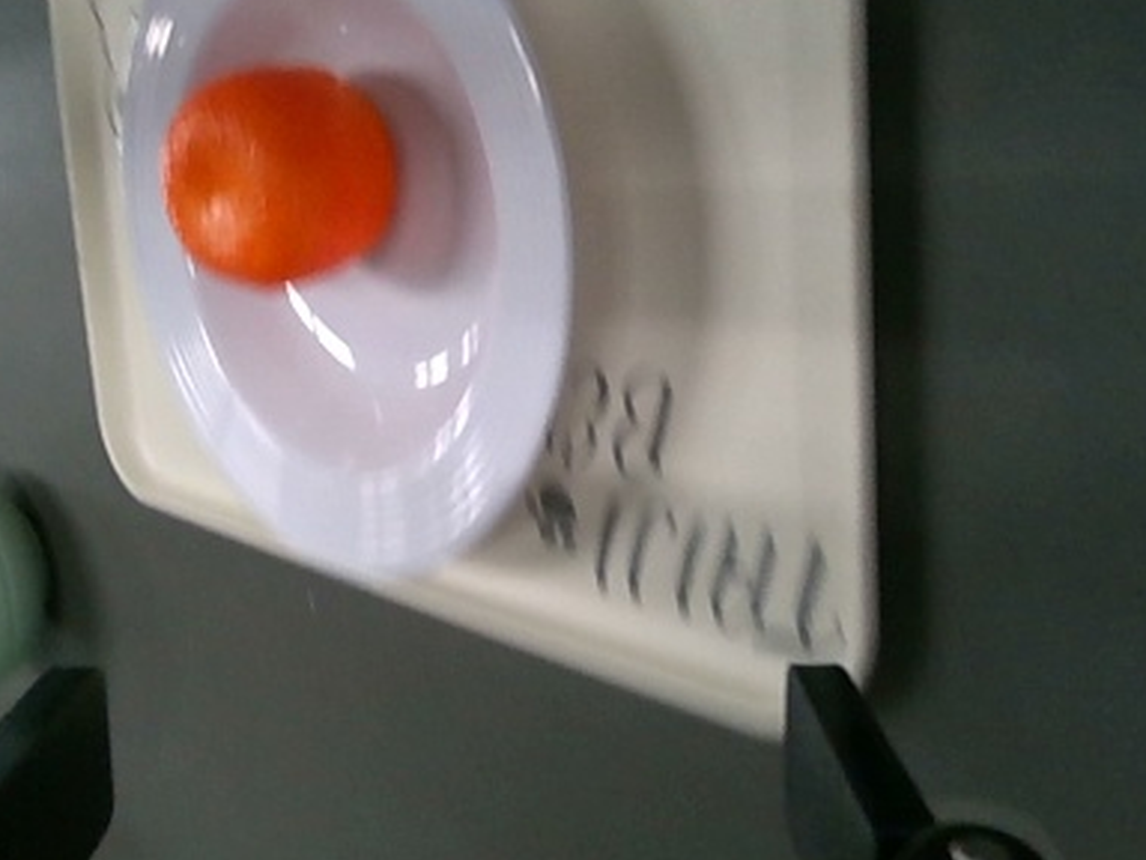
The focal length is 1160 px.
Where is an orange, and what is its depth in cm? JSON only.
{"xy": [276, 156], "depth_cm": 33.0}
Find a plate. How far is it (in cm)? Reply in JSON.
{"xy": [368, 398], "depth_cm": 38.6}
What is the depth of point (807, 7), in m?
0.265
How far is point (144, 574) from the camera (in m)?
0.549
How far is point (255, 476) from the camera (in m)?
0.403
